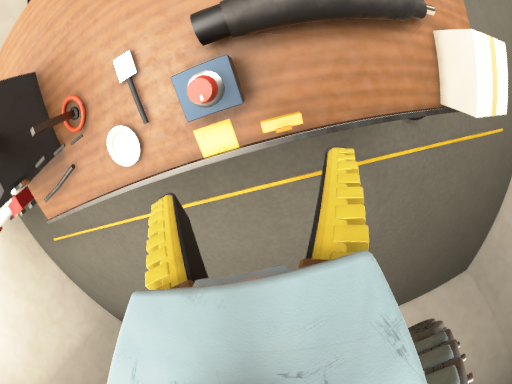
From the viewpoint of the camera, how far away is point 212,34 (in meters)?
0.334

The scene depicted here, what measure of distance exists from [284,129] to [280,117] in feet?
0.092

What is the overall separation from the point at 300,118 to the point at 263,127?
0.082 meters

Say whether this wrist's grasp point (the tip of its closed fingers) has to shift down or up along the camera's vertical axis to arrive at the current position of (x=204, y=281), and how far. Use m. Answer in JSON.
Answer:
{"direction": "down", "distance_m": 0.032}

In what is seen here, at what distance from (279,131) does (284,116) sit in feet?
0.116

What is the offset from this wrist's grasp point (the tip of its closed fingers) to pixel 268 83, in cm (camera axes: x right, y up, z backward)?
(3.5, 27.3, -32.3)

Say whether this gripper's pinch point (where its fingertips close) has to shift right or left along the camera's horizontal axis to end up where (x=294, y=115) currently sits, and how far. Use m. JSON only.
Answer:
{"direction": "right", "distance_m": 0.085}

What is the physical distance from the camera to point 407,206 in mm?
1723

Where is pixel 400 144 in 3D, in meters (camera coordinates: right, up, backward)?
(1.226, 0.403, -1.379)

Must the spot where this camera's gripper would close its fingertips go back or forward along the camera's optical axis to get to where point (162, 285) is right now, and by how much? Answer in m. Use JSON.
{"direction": "back", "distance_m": 0.071}

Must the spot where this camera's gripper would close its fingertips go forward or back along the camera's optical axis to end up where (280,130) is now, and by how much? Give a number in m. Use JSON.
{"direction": "forward", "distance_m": 0.275}

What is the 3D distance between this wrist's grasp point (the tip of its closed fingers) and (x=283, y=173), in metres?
1.429

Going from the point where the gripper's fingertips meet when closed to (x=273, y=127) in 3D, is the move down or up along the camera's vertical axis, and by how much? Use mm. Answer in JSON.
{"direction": "up", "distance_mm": 135}

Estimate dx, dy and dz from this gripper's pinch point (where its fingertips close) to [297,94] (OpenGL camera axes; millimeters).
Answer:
(111, 250, -337)

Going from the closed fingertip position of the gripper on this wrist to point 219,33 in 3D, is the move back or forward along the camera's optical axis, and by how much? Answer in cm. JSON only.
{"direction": "forward", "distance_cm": 19.5}

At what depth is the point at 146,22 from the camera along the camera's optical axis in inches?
13.86

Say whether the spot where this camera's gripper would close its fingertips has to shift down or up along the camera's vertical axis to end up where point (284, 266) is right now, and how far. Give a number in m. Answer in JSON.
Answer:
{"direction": "down", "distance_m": 0.026}

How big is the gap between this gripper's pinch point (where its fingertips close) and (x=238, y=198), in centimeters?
153.8

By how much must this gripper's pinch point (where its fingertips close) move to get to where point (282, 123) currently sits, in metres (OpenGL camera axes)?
(0.060, 0.143, -0.272)

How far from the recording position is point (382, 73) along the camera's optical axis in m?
0.425
